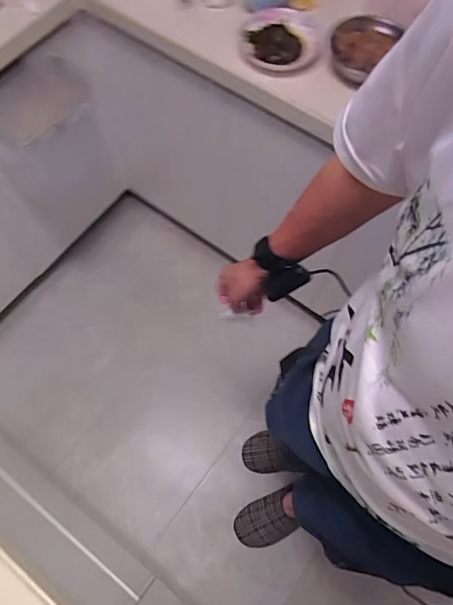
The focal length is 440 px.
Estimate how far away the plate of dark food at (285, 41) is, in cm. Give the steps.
Endpoints: (239, 41), (320, 41)
Actual size ≈ 17.1 cm
Apparent size = 320 − 239 = 81 px
Distance = focal length × actual size / apparent size = 440 × 17.1 / 81 = 92.9 cm
